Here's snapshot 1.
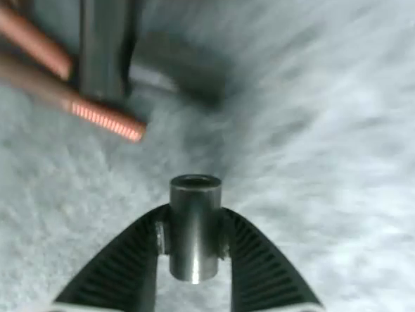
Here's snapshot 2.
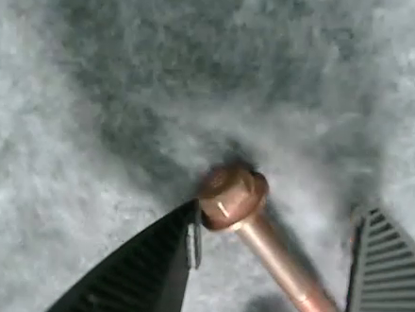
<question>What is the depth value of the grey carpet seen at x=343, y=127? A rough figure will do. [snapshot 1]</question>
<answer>Roughly 12 cm.</answer>
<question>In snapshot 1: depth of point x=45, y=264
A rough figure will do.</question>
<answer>Point x=45, y=264 sits about 14 cm away.</answer>
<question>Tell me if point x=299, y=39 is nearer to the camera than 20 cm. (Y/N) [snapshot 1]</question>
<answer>Y</answer>
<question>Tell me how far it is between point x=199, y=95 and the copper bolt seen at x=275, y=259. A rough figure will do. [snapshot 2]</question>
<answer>Roughly 5 cm.</answer>
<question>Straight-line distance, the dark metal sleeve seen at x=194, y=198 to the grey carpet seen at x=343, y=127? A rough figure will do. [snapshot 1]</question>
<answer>Close to 6 cm.</answer>
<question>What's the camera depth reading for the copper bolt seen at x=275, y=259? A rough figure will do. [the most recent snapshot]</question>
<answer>13 cm, roughly.</answer>
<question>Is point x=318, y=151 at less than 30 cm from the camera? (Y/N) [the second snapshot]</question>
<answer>Y</answer>
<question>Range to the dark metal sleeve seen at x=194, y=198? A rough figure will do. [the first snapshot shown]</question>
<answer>11 cm or so.</answer>
